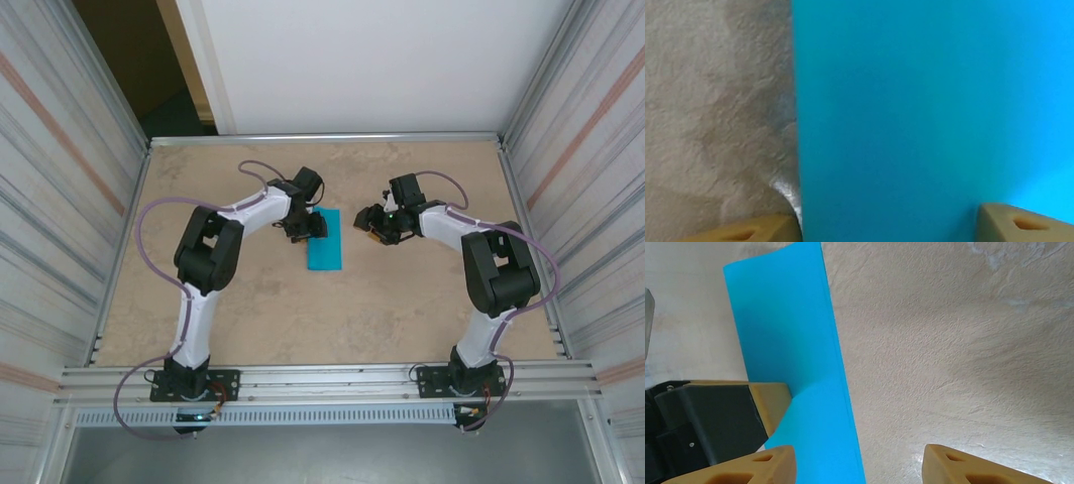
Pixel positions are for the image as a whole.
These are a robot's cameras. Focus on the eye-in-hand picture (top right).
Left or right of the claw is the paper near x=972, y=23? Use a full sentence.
The paper near x=972, y=23 is positioned to the gripper's right.

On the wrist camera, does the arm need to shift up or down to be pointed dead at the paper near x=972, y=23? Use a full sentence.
To line up on the paper near x=972, y=23, the camera view shows the gripper should go up.

